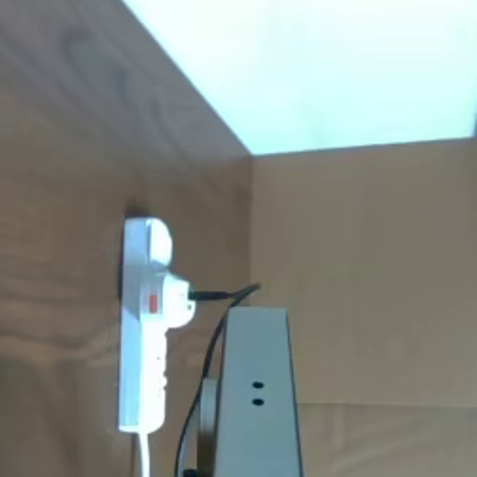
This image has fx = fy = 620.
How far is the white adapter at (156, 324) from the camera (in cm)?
61.1
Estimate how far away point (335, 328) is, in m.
0.955
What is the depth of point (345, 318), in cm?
95.2
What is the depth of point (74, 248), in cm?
51.3
